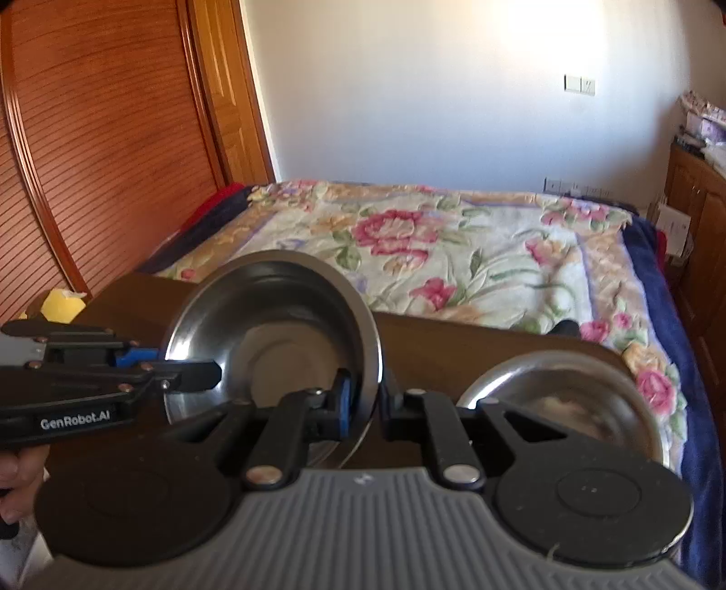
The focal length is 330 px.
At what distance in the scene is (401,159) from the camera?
1844 millimetres

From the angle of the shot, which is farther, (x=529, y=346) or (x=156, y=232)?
(x=156, y=232)

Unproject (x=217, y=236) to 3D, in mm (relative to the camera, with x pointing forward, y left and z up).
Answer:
(1013, 490, 206)

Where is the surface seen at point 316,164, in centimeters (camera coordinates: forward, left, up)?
(208.2, 32.8, 88.6)

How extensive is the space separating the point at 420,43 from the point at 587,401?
1.849m

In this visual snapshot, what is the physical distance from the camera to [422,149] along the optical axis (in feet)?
5.796

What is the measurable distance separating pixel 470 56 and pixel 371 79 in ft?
1.857

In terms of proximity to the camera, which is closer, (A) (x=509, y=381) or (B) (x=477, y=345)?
(A) (x=509, y=381)

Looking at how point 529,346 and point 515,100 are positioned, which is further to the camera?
point 515,100

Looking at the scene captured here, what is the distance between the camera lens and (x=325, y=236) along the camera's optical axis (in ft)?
3.277

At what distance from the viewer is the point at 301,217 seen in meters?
1.111

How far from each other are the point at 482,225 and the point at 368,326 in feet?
2.997

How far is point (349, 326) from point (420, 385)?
10.5 centimetres

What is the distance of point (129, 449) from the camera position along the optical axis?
0.179ft

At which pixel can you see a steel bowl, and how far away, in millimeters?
(272, 327), 179 millimeters

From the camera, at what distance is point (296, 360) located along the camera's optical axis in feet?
0.567

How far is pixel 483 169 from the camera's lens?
1.693 m

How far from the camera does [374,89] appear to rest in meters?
1.624

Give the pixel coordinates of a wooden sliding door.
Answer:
(91,136)
